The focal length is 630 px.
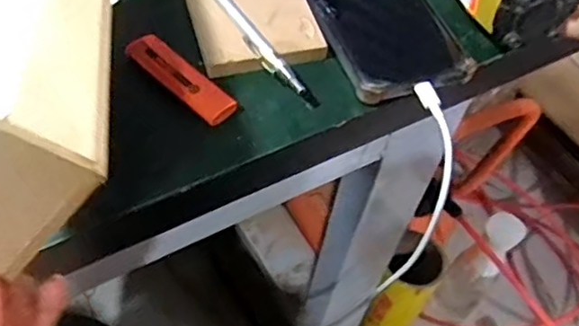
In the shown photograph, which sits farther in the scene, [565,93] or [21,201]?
[565,93]

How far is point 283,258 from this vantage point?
3.189 feet

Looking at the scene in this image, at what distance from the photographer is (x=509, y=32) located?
402 millimetres

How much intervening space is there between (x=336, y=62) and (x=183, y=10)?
115 mm

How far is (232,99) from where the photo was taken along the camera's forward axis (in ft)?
1.259

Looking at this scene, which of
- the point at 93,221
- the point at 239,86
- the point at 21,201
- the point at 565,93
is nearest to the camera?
the point at 21,201

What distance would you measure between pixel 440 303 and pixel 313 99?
0.855 m

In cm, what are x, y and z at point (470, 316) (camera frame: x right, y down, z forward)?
(31.1, 26.6, 115.4)

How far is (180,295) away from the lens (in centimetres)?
107.9

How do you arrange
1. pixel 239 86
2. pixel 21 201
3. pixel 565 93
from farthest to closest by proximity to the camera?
pixel 565 93, pixel 239 86, pixel 21 201

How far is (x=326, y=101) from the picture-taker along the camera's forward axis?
0.401 meters

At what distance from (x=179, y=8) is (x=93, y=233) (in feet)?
0.586

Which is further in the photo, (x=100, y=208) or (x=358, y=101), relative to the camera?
(x=358, y=101)

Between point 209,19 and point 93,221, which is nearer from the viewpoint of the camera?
point 93,221

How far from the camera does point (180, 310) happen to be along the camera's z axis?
1078 mm

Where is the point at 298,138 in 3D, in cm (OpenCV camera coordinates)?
(0.5, -1.5, 38.7)

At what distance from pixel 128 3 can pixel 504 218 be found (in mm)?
688

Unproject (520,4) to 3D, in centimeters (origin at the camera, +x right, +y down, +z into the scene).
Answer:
(13.6, -9.5, 38.9)

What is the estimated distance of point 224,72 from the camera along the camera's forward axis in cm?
39.9

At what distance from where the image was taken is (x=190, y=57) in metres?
0.415

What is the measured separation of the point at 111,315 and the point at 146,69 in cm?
76.7

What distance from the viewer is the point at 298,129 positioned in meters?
0.389
